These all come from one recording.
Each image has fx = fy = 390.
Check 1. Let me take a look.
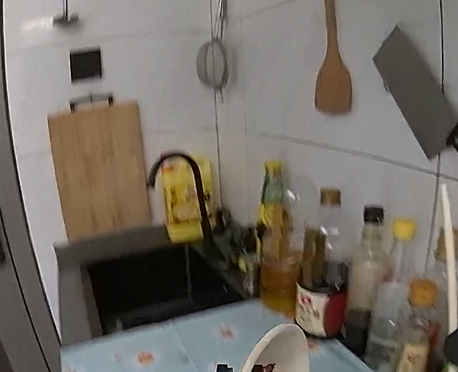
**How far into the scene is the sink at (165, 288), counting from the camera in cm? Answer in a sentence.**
The camera is separated from the sink at (165, 288) by 113.2 cm.

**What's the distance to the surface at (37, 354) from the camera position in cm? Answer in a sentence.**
In camera coordinates, the surface at (37, 354) has a depth of 111.1 cm.

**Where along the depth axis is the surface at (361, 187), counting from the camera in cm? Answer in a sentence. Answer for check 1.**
Measured from the camera, the surface at (361, 187) is 64.1 cm away.

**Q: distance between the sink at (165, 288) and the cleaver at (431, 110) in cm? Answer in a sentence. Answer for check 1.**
The segment joining the sink at (165, 288) and the cleaver at (431, 110) has a length of 90.3 cm.

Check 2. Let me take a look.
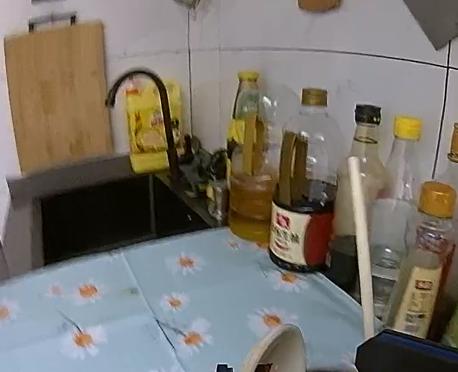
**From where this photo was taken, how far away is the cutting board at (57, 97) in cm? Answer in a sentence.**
The cutting board at (57, 97) is at a depth of 93.3 cm.

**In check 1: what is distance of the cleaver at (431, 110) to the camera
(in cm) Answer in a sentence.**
Measured from the camera, the cleaver at (431, 110) is 47.1 cm away.

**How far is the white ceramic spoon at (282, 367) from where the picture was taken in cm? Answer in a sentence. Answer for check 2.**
The camera sees the white ceramic spoon at (282, 367) at a depth of 14.5 cm.

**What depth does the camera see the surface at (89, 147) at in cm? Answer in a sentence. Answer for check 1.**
The surface at (89, 147) has a depth from the camera of 105.2 cm.

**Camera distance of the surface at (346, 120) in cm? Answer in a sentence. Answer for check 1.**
From the lens, the surface at (346, 120) is about 65.8 cm away.

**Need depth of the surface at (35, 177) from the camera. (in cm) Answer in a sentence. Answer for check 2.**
As far as I can tell, the surface at (35, 177) is 95.5 cm from the camera.

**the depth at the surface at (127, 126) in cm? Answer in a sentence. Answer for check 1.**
The distance from the camera to the surface at (127, 126) is 108.6 cm.

